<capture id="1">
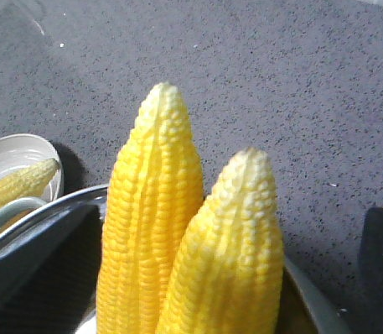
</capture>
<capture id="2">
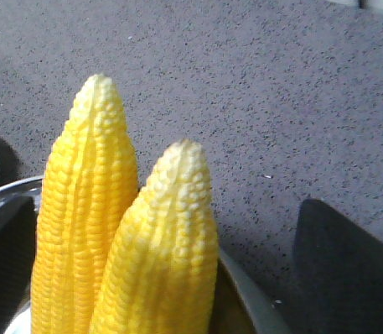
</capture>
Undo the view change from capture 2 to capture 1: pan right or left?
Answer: right
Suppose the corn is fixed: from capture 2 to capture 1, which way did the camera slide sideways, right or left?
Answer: left
